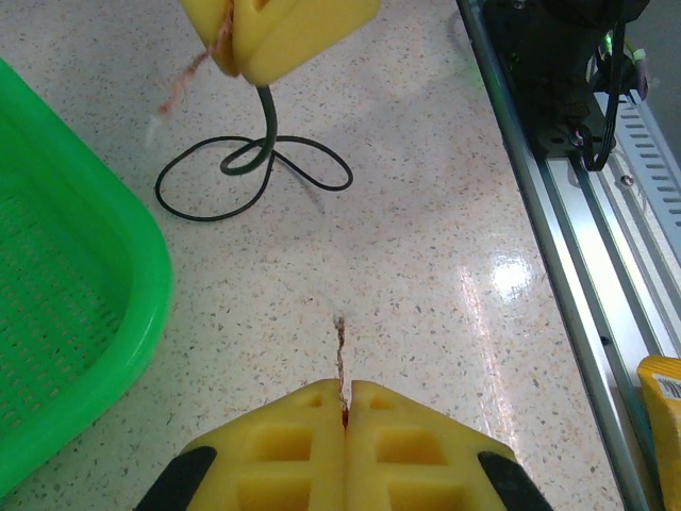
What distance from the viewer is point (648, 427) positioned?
0.823 feet

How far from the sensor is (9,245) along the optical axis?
280 mm

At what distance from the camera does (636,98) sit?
38.0 centimetres

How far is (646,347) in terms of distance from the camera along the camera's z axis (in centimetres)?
27.3

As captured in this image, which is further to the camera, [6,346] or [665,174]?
[665,174]

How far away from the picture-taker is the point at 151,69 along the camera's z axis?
1.204 feet

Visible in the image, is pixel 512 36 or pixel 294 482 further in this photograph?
pixel 512 36

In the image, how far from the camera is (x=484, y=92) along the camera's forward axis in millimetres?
375

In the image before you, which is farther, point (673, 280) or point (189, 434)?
point (673, 280)

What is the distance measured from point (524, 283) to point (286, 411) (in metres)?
0.255

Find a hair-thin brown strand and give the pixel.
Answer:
[342,351]

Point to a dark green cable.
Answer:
(270,124)

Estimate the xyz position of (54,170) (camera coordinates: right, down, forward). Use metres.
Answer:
(-0.150, -0.044, 0.215)

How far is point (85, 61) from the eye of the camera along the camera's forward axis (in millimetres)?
368

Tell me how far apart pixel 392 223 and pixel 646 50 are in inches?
13.45

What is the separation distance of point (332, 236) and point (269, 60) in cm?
21.8

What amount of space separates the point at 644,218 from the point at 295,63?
336 millimetres

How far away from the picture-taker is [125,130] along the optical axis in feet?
1.098

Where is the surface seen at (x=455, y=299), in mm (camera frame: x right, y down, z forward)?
(79, 30, 282)
